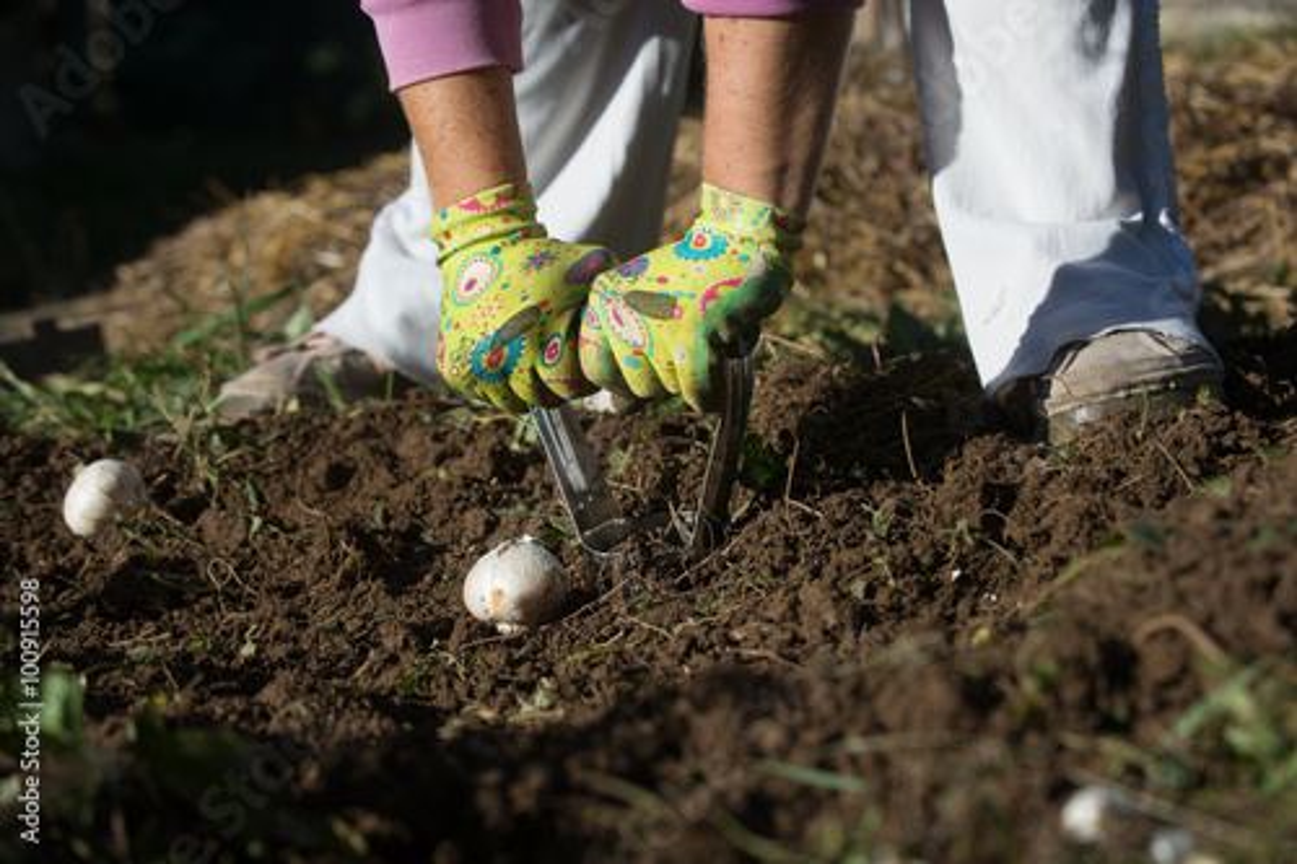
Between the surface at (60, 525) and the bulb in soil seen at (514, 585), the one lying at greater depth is the surface at (60, 525).
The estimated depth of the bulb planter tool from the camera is 113.1 centimetres.
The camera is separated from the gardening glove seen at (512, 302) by 105.0 centimetres.
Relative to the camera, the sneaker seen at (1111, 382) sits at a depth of 113.9 centimetres.
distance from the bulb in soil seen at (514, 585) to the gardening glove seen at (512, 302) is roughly 16.7 centimetres
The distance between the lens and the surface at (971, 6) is 120.2 centimetres.
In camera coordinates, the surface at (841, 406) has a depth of 123.1 centimetres.
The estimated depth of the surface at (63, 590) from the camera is 120.4 centimetres.
